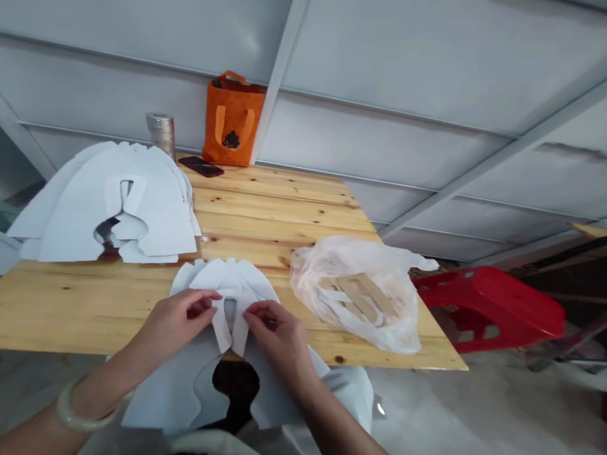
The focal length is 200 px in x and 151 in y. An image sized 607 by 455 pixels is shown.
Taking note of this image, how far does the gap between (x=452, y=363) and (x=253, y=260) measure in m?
0.400

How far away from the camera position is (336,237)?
467mm

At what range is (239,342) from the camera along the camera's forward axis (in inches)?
10.42

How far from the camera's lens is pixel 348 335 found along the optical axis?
1.216 ft

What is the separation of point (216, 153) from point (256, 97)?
0.234m

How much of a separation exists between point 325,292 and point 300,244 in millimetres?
152

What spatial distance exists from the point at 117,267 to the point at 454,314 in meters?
1.745

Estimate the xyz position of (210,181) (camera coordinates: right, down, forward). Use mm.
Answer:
(-290, -198, 582)

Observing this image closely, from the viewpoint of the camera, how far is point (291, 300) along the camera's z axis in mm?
383

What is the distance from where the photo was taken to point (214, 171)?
0.635 m

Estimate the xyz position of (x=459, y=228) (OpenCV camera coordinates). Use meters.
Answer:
(0.831, 0.006, 1.443)

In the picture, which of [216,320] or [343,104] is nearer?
[216,320]

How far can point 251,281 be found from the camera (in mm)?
354

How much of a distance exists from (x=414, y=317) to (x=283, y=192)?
0.505 metres

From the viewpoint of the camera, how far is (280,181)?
723 millimetres

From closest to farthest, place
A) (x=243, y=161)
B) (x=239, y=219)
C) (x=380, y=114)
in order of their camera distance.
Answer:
1. (x=239, y=219)
2. (x=243, y=161)
3. (x=380, y=114)

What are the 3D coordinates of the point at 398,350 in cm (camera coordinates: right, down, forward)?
(13.7, 25.2, 36.2)

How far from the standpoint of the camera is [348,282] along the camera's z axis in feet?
1.534

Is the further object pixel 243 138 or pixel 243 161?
pixel 243 161

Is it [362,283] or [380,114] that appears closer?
[362,283]

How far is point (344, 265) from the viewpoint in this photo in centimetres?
46.4

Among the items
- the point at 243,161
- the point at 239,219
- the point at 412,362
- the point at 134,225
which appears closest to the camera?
the point at 134,225

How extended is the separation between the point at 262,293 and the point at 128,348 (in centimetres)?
21.3
